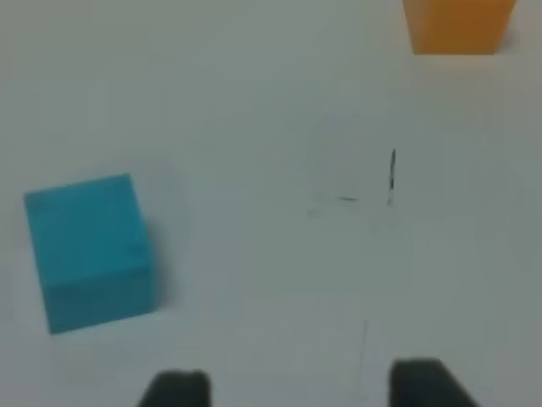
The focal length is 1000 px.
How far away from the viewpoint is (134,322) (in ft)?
1.27

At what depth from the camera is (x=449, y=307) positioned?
0.40 m

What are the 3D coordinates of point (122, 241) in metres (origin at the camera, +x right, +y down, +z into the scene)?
(-0.054, 0.014, 0.363)

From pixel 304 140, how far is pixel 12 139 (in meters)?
0.13

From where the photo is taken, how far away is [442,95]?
1.537ft

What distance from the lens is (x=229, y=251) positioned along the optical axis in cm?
41.1

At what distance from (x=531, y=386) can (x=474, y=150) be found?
0.11 metres

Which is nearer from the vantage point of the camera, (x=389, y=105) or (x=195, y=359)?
(x=195, y=359)

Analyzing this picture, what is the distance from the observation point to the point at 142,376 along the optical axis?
14.81 inches

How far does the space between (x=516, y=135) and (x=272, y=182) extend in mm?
115

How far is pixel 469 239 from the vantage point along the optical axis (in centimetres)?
42.3

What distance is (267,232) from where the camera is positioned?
41.7 centimetres

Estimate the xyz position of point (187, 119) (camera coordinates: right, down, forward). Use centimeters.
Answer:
(-3.7, -3.8, 44.9)

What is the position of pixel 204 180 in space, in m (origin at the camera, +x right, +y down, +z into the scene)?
(-0.029, -0.010, 0.430)

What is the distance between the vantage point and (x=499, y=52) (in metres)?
0.49

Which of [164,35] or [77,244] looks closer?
[77,244]

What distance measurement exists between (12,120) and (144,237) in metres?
0.11

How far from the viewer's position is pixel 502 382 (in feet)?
1.27

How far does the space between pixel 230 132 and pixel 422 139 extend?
3.40 inches

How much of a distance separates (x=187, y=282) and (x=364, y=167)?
0.317 ft
